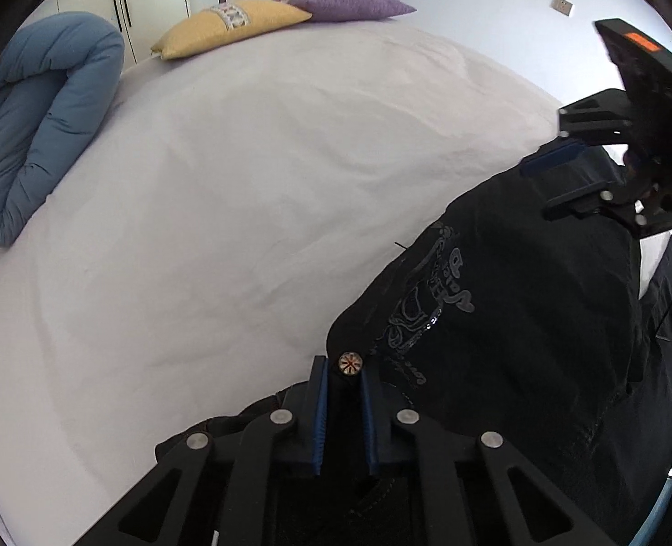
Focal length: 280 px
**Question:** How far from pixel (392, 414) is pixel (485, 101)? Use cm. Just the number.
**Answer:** 46.8

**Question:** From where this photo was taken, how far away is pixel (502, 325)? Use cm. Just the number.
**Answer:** 14.5

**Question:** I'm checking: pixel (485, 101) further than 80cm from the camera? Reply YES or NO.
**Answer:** NO

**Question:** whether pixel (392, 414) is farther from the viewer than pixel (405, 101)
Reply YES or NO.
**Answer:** NO

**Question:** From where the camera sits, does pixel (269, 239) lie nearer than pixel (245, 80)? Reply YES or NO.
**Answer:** YES

